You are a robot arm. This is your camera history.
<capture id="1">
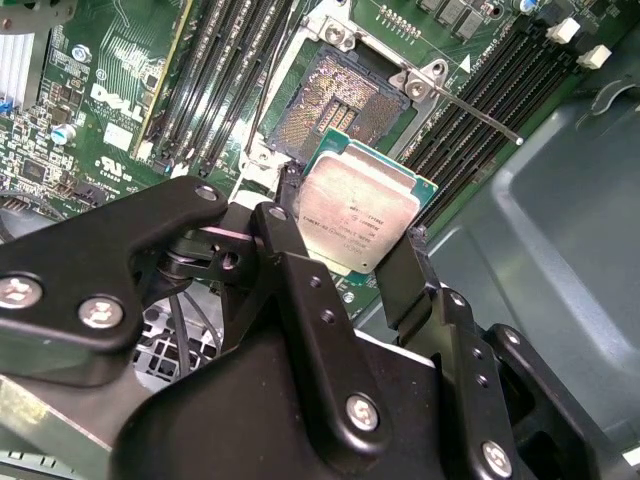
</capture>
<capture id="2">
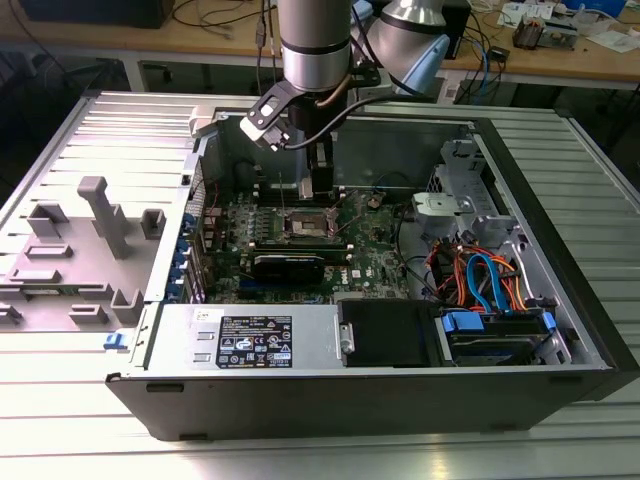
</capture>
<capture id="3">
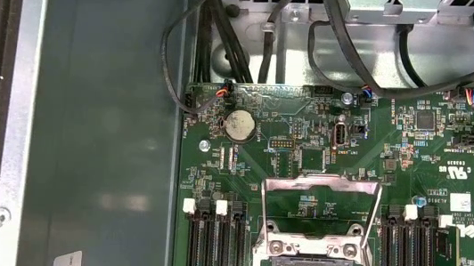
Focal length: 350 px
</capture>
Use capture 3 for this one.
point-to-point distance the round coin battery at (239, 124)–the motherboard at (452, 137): 14.0 centimetres
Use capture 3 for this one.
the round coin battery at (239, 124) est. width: 2.2 centimetres
